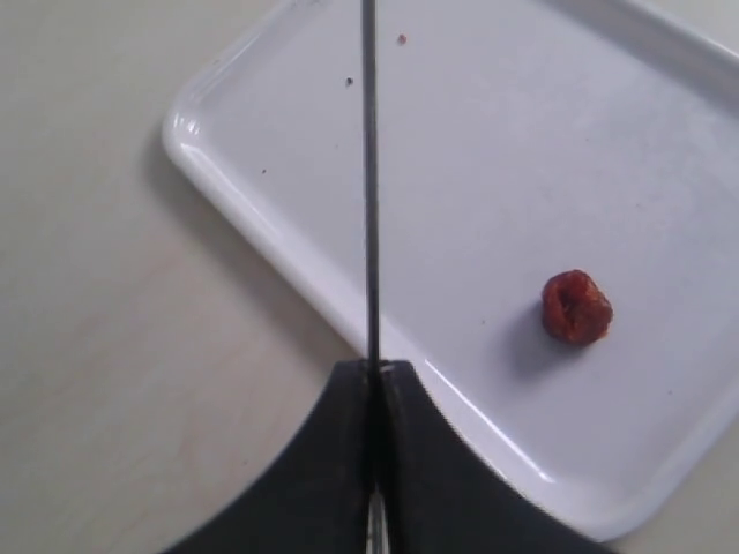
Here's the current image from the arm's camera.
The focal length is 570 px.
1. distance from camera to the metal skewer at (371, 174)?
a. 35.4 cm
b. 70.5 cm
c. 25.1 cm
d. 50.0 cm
c
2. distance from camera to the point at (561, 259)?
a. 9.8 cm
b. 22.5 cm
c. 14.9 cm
b
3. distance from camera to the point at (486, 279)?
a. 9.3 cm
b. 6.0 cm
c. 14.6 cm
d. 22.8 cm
d
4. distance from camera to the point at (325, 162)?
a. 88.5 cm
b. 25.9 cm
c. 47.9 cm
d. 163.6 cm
b
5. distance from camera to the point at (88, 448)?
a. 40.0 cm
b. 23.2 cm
b
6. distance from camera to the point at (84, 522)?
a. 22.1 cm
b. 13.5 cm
a
